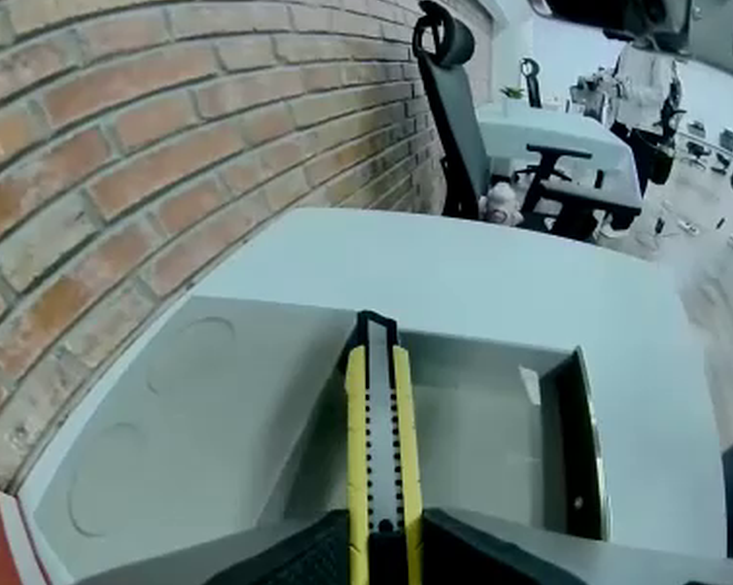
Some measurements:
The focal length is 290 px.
[request] Please compute the straight-line distance between the open grey box at (504, 428) and the surface at (471, 119). Measure in metres. Use a full sentence.
[reply] Measured point to point, the open grey box at (504, 428) and the surface at (471, 119) are 0.99 m apart.
[request] Looking at this photo, is the open grey box at (504, 428) or the surface at (574, 144) farther from where the picture was taken? Use a full sentence.
[reply] From the camera's viewpoint, the farther of the open grey box at (504, 428) and the surface at (574, 144) is the surface at (574, 144).
[request] Calculate the distance from the surface at (333, 296) to the surface at (574, 144). Measure in metres. Use a full sentence.
[reply] The 3D distance between the surface at (333, 296) and the surface at (574, 144) comes to 1.37 m.
[request] Give me the depth of the surface at (446, 319). Measure in metres. Use a full sentence.
[reply] The camera depth at the surface at (446, 319) is 0.25 m.
[request] Which is the far one, the surface at (428, 368) or the surface at (333, 296)? Use a full sentence.
[reply] Looking at the surface at (428, 368) and the surface at (333, 296), the one further back is the surface at (333, 296).
[request] how far is it the surface at (516, 517) to the surface at (446, 319)
Measure in metres. Use a full sentence.
[reply] The distance of the surface at (516, 517) from the surface at (446, 319) is about 0.17 m.
